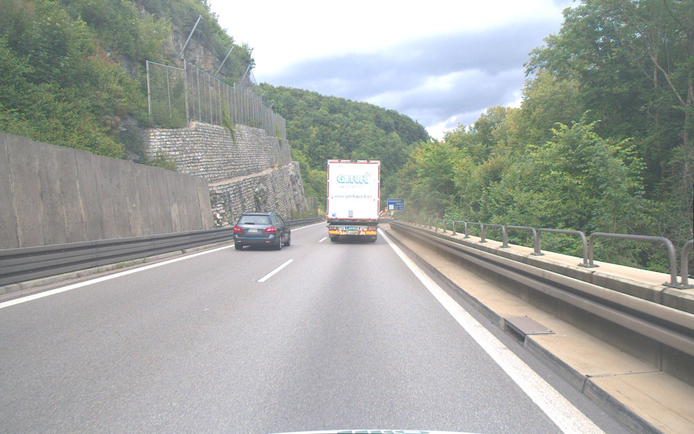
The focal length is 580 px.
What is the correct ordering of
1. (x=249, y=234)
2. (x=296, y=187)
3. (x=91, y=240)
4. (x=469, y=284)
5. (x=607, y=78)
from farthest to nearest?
(x=296, y=187)
(x=607, y=78)
(x=249, y=234)
(x=91, y=240)
(x=469, y=284)

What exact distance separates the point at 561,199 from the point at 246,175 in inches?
936

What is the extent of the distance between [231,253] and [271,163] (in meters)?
38.1

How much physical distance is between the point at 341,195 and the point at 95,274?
1473 cm

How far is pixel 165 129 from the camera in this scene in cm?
2887

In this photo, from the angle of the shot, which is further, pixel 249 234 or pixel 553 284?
pixel 249 234

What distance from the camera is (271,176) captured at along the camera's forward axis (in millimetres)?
51138

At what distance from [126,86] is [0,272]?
18593 mm

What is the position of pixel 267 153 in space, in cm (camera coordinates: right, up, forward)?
(-835, 557, 5726)

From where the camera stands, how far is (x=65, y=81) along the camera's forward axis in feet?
71.7

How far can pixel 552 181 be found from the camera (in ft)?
92.4

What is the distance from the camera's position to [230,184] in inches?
1344

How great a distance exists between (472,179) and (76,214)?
2438cm

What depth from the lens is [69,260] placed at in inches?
523

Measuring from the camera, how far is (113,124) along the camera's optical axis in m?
25.2

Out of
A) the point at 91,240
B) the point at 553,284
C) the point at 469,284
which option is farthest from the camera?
the point at 91,240

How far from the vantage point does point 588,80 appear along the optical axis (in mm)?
37087

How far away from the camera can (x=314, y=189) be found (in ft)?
90.0

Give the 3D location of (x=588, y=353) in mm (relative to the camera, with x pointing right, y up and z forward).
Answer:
(2359, -1330, 5833)

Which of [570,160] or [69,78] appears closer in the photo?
[69,78]

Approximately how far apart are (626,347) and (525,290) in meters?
3.41

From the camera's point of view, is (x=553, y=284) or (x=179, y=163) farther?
(x=179, y=163)

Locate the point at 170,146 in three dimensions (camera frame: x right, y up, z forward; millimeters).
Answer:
(-9029, 3138, 28827)
